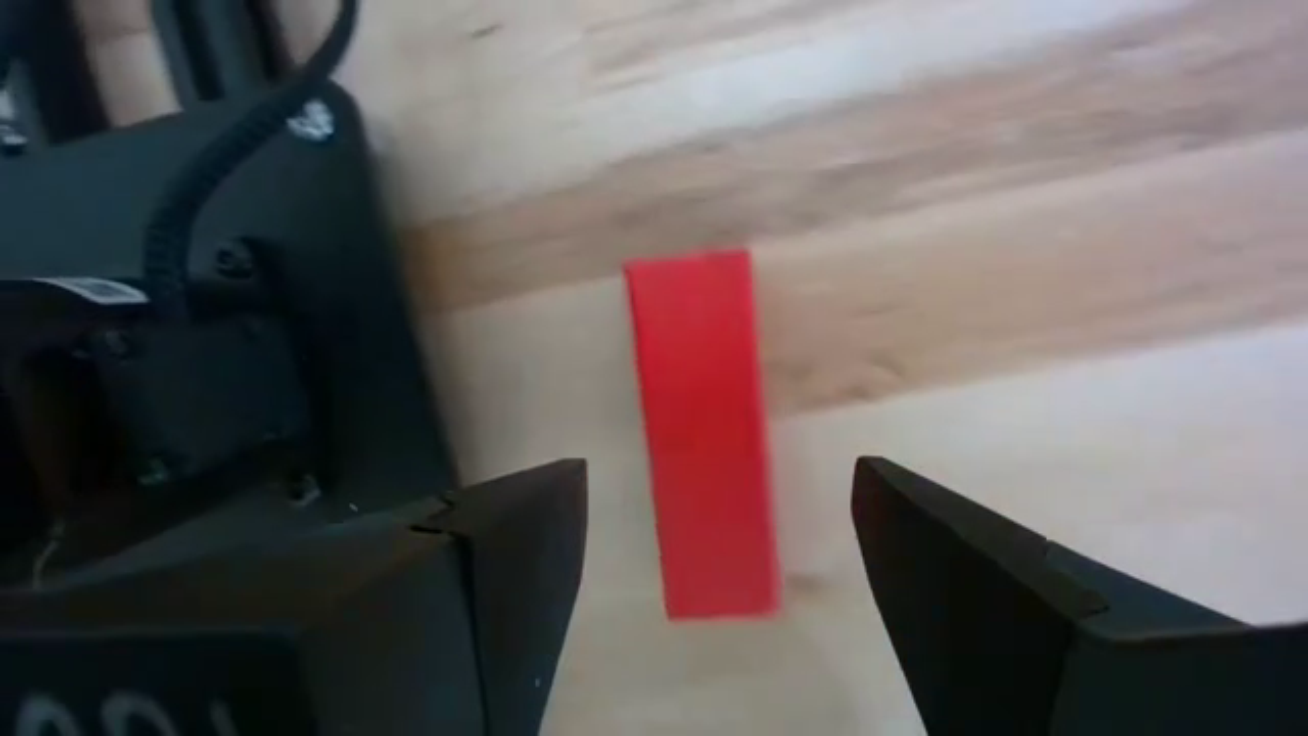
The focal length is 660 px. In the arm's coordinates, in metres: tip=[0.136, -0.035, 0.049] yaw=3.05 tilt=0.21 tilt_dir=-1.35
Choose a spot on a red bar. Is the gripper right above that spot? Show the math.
Red bar: at (704, 428)
Going straight down, the gripper lands at: (717, 420)
Gap right in the image ≈ -0.004 m
Gap up in the image ≈ -0.001 m
Image right, in the arm's axes = (cos(yaw), sin(yaw)) = (cos(3.05), sin(3.05)) = (-0.996, 0.091)
Image up, in the arm's axes = (-sin(yaw), cos(yaw)) = (-0.091, -0.996)
Move = gap right × image right + gap up × image up = -0.004 × (-0.996, 0.091) + (-0.001) × (-0.091, -0.996) = (0.004, 0.001) m
New position = tip + move = (0.136, -0.035) + (0.004, 0.001) = (0.140, -0.034) m
Distance to move = √(0.004² + 0.001²) = 0.004 m
Lined up (within 0.02 m)? 0.004 < 0.02, so yes
